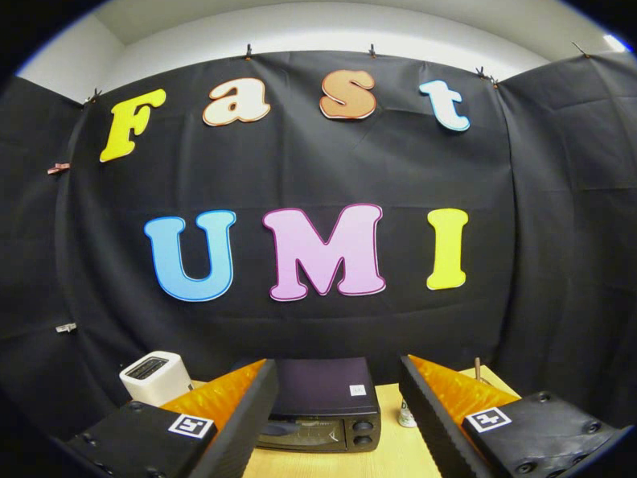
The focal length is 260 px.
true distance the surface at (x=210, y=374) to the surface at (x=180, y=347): 16.4 cm.
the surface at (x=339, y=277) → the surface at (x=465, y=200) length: 57.9 cm.
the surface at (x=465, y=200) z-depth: 88.3 cm.
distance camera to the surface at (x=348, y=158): 85.7 cm.
